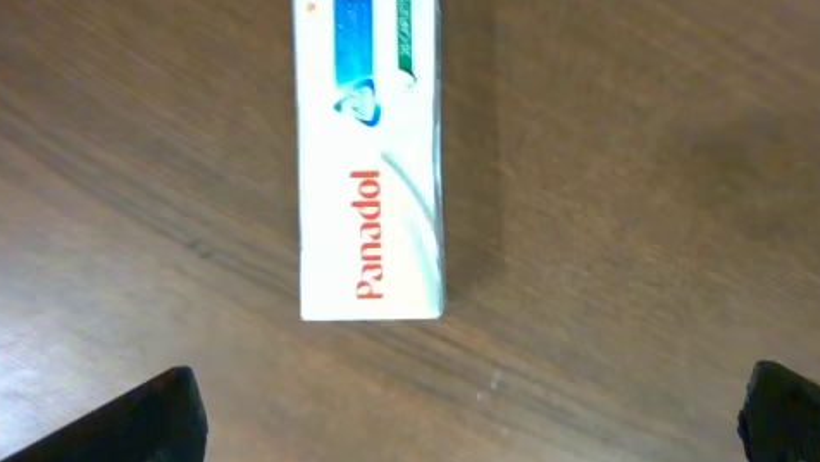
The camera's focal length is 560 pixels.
The distance from the gripper fingertips to the box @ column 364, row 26 is what?
A. 14.6 centimetres
B. 7.8 centimetres
A. 14.6 centimetres
